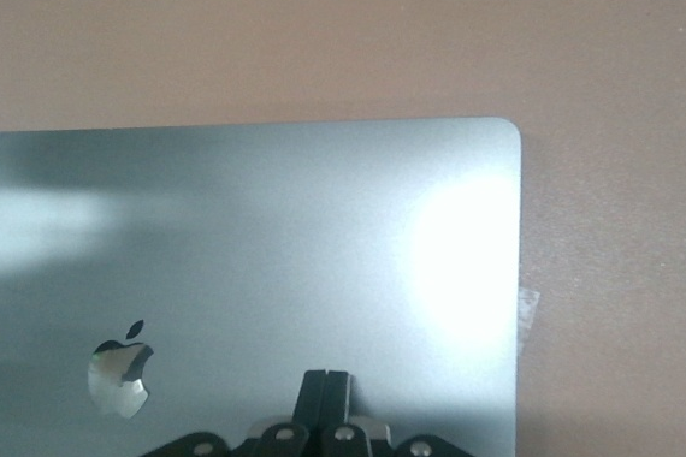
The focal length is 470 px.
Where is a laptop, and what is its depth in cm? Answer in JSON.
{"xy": [265, 253], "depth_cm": 18.0}
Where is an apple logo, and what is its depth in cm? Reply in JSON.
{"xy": [114, 371], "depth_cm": 18.1}
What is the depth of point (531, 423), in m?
0.16
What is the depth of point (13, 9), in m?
0.28
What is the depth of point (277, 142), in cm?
19.1
